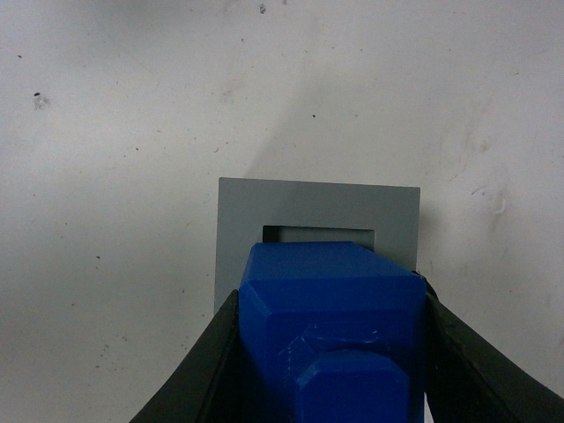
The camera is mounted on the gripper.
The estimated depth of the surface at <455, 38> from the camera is 0.238 metres.
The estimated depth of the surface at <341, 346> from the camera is 0.074 metres.
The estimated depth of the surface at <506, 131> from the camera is 0.241 metres.
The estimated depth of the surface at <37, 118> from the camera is 0.225 metres.
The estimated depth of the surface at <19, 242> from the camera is 0.225 metres.
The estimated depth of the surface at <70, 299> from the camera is 0.227 metres.
